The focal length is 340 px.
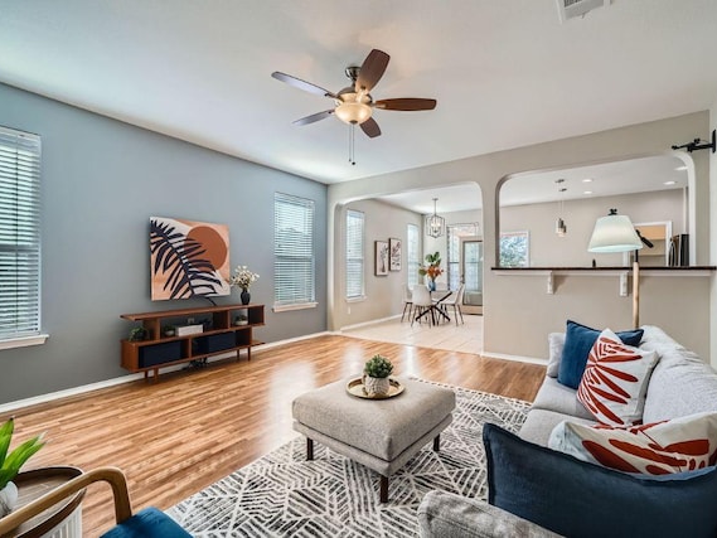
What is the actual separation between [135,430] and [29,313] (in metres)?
1.61

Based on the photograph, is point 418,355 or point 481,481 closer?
point 481,481

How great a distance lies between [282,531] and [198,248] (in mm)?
3487

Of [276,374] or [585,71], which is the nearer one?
[585,71]

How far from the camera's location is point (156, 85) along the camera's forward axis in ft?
9.81

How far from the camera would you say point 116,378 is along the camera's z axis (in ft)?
12.1

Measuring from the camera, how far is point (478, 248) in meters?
9.18

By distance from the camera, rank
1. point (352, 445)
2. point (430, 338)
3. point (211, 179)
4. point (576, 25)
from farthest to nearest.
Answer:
1. point (430, 338)
2. point (211, 179)
3. point (576, 25)
4. point (352, 445)

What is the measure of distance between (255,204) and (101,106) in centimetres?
204

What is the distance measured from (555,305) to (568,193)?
3.98 m

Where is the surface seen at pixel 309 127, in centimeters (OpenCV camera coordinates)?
(-54, -157, 379)

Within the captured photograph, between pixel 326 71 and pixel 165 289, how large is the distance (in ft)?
9.78

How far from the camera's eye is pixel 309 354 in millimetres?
4771

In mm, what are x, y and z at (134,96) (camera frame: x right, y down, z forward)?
(-2054, -1588, 3194)

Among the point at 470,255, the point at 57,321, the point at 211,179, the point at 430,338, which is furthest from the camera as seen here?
the point at 470,255

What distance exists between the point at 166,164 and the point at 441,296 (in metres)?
6.35

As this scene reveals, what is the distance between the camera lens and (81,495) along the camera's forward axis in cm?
107

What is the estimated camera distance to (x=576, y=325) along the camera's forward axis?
2.21 metres

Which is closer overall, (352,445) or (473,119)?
(352,445)

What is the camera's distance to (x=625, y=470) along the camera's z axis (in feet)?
2.50

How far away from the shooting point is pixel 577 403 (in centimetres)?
179

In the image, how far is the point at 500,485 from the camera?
2.39 ft

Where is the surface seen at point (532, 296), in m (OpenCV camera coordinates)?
(2.26, 0.36, 4.31)
